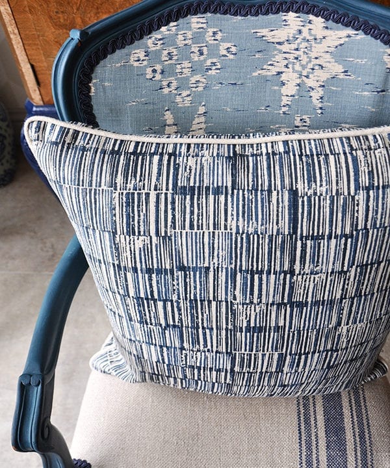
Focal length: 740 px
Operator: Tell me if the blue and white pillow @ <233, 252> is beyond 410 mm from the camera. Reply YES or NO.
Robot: YES
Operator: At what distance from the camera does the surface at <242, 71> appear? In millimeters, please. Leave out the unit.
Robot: 1046
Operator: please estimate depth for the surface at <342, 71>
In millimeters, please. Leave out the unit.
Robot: 1027
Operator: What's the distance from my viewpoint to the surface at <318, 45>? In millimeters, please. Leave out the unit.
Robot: 1017
